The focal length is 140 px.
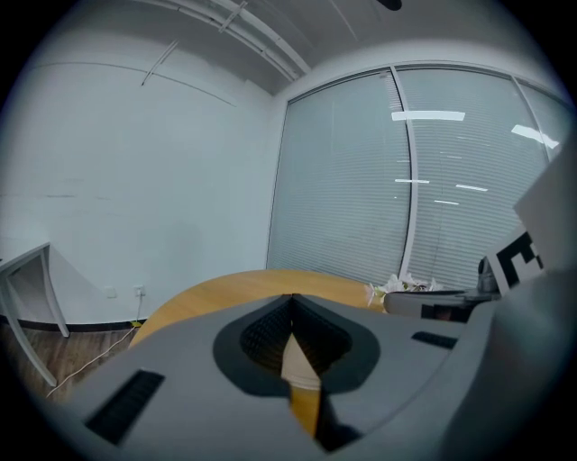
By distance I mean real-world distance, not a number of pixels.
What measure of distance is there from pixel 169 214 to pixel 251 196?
0.704 m

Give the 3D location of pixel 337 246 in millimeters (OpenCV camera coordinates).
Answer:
(306, 102, 836)

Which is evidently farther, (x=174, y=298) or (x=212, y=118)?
(x=212, y=118)

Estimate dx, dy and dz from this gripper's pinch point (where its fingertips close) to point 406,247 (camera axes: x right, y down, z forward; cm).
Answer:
(59.0, 3.3, 46.1)

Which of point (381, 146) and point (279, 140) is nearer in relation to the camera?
point (381, 146)

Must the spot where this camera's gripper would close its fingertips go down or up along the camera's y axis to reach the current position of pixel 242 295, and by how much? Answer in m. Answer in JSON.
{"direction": "down", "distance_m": 0.179}

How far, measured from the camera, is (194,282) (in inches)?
36.26

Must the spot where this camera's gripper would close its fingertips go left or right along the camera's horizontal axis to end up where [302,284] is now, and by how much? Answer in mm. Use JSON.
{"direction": "right", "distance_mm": 52}

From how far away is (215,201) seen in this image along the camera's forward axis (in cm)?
100.2

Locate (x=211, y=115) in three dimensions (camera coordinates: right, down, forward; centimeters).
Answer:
(-65.2, -96.0, 83.7)

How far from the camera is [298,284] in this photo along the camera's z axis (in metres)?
0.597

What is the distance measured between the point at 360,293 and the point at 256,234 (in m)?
0.986

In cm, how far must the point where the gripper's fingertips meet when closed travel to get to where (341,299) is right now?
48.9

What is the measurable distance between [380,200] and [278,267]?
90.0cm

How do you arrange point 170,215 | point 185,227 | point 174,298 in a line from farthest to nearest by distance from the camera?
1. point 185,227
2. point 170,215
3. point 174,298

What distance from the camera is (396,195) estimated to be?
624mm

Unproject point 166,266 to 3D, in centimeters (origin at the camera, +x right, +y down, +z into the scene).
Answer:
(-89.0, 26.5, 76.5)

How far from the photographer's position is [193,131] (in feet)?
2.535

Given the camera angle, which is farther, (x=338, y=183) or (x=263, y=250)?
(x=263, y=250)

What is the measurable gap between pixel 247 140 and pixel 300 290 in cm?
132.5

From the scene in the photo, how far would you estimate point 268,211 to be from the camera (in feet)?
3.891

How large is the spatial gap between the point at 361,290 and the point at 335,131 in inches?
41.05

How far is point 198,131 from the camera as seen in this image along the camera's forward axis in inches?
31.60

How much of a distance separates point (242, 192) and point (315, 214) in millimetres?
687

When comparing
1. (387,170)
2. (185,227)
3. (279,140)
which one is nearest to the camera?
(387,170)

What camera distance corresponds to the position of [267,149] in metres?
1.230

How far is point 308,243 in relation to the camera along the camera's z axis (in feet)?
3.157
